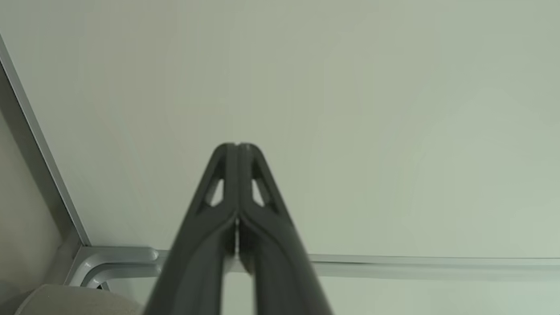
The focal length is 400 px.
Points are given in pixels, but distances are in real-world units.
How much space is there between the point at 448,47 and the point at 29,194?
2.683ft

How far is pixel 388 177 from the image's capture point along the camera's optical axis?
754 mm

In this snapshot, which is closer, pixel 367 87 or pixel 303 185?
pixel 367 87

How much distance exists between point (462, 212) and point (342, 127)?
1.032 feet

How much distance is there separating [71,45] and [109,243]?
500mm

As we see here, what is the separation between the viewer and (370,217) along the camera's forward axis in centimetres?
82.9

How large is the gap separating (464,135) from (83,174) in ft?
2.295

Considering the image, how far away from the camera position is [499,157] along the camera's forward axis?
28.21 inches

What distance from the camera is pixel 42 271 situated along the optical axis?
32.32 inches

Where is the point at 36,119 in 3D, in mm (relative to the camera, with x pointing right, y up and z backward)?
(-438, 69, -660)

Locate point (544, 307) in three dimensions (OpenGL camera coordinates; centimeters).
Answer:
(62.4, -35.4, -102.3)

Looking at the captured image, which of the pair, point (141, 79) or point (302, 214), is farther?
point (302, 214)

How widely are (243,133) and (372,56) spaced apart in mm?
240

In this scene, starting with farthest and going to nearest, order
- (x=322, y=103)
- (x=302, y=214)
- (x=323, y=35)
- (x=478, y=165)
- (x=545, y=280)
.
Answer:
1. (x=545, y=280)
2. (x=302, y=214)
3. (x=478, y=165)
4. (x=322, y=103)
5. (x=323, y=35)

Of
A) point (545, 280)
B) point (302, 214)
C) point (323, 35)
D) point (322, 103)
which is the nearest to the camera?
point (323, 35)

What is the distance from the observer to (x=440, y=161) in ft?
2.381

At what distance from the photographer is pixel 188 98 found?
64.0 centimetres

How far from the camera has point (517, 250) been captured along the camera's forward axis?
0.879 m

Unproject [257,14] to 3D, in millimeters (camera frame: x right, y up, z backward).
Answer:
(-30, 205, -551)

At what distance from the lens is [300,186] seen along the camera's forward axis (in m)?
0.775

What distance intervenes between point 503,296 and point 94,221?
957 mm

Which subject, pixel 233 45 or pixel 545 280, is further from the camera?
pixel 545 280

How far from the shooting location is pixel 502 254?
89.1 cm
